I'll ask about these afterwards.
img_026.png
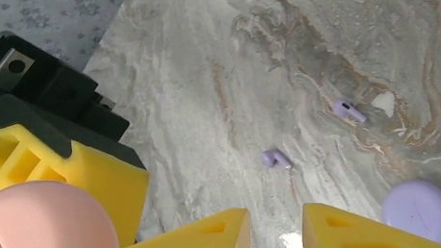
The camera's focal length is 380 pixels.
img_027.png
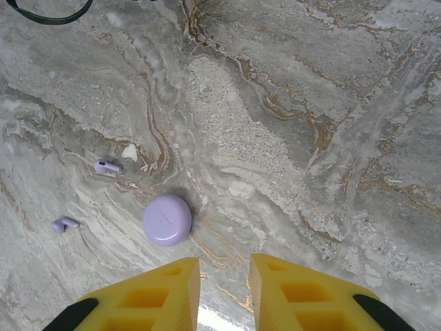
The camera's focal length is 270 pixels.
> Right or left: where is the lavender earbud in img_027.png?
left
